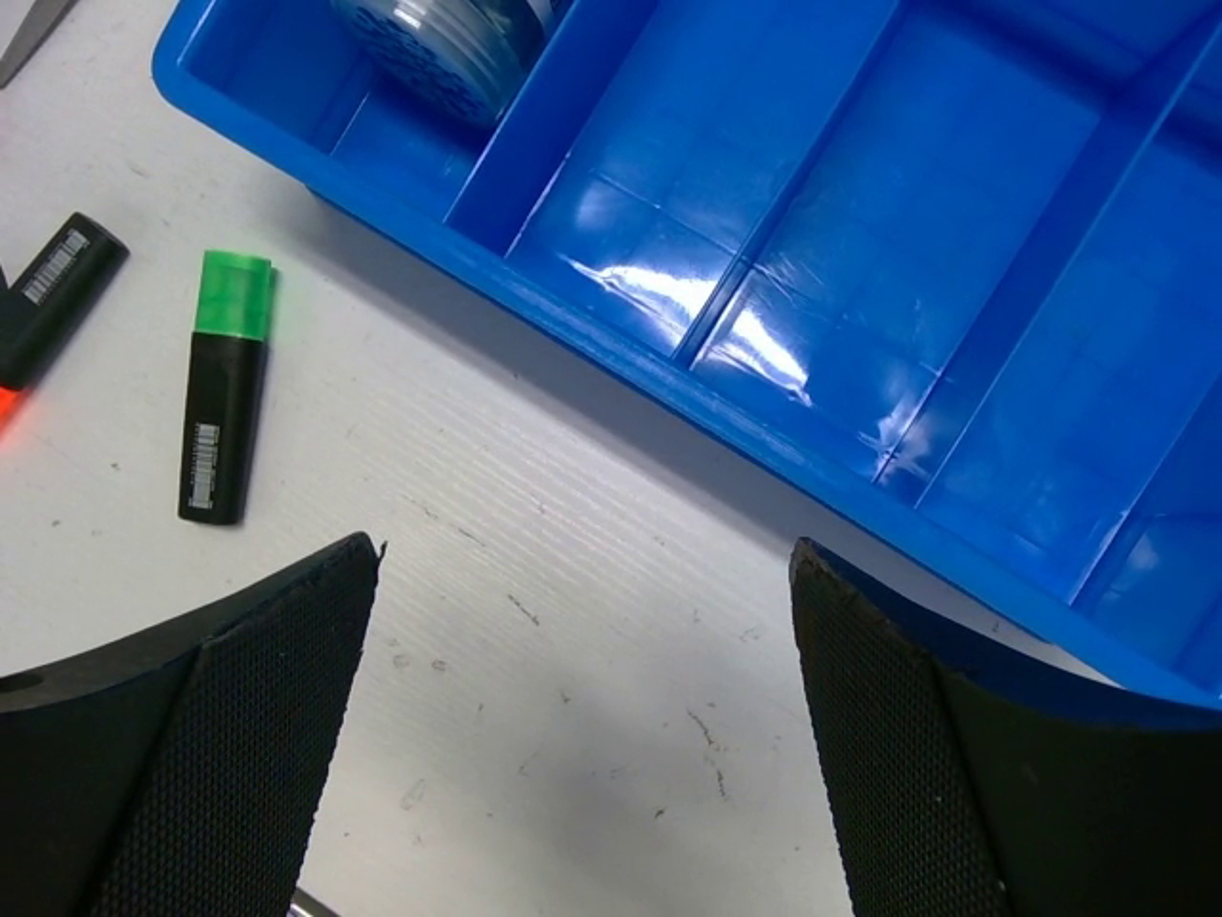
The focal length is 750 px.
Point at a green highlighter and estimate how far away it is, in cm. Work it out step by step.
Position in the image: (239, 281)
Edge pixels: (210, 524), (239, 254)
Size in the image = sqrt((239 - 210)^2 + (524 - 254)^2) = 272 px
True size ≈ 10.5 cm
Distance = focal length * true size / size in the image = 750 * 10.5 / 272 = 29.0 cm
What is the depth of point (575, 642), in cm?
28.5
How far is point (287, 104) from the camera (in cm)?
25.4
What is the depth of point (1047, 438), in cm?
26.6
